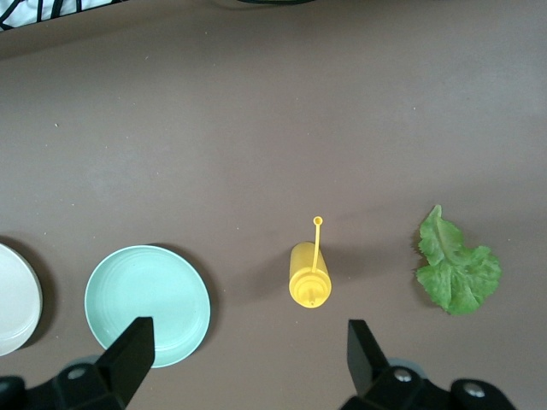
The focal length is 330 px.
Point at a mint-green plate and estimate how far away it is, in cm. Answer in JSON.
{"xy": [143, 279], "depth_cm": 52.7}
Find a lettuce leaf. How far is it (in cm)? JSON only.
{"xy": [462, 275], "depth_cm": 49.6}
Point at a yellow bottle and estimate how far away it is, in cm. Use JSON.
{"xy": [310, 285], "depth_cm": 36.6}
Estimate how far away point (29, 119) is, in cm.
51.4
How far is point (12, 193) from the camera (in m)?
0.528
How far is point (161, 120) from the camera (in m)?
0.504
